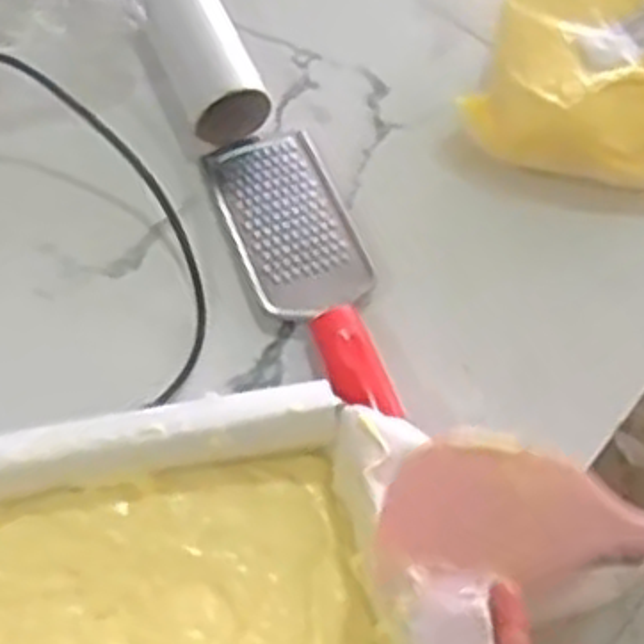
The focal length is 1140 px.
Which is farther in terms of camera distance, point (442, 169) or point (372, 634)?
point (442, 169)

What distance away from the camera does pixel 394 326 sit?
534 millimetres

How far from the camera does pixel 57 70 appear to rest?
567 millimetres

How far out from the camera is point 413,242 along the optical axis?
0.547 m

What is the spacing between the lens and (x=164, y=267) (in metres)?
0.533

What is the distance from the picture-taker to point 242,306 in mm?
525

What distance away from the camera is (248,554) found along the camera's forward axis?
42.9 cm

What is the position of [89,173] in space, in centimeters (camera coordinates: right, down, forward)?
(-11.4, -7.3, 55.1)

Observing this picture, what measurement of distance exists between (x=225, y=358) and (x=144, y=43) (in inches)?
7.22

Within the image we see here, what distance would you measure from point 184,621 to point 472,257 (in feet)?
0.756

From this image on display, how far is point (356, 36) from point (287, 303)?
0.596 feet

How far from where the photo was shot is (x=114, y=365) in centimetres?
51.2

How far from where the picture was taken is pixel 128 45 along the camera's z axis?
1.927ft

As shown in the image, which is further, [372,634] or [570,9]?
[570,9]

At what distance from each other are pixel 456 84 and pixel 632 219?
0.117 metres

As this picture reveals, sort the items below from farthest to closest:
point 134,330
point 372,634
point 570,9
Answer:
point 570,9, point 134,330, point 372,634

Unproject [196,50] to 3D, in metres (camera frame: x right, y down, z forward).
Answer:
(-0.064, -0.137, 0.566)

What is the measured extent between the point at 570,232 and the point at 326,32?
0.579ft

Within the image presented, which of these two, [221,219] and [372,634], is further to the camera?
[221,219]

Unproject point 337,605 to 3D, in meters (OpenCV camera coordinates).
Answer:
(0.005, 0.105, 0.433)

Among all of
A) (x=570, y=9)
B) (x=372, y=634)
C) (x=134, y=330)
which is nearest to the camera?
(x=372, y=634)

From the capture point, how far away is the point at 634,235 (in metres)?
0.570

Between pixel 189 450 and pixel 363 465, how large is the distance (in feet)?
0.213
